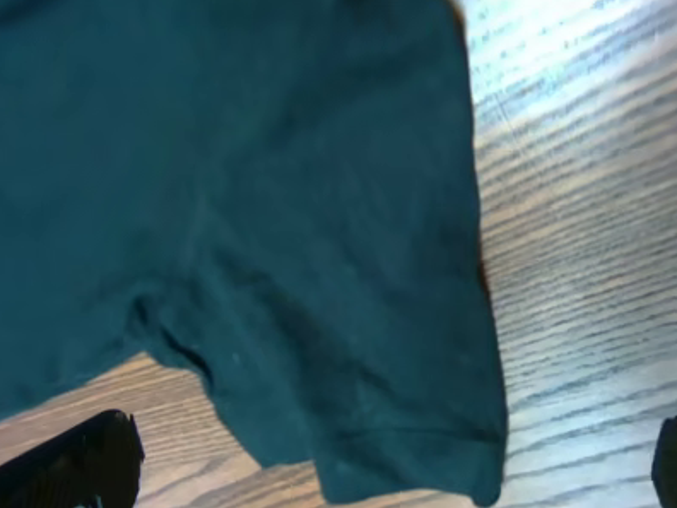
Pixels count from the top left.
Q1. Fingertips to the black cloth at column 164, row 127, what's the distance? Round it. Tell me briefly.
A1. Looks like 16 centimeters.

